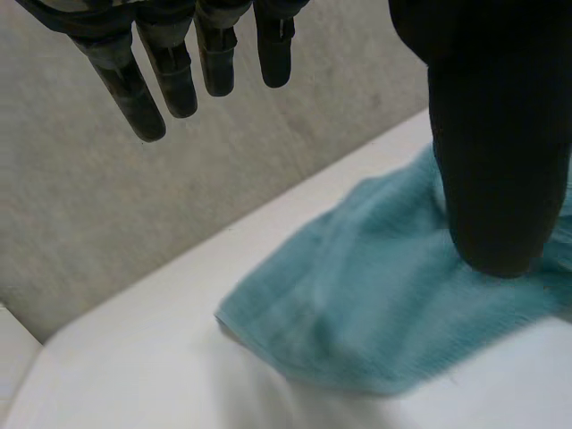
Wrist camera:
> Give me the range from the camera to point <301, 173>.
~71.4 centimeters
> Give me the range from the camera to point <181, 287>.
~53.8 centimeters
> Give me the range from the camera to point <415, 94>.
~77.0 centimeters
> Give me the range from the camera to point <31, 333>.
~59.1 centimeters
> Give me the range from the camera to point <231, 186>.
~66.8 centimeters
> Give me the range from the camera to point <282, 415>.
~26.8 centimeters
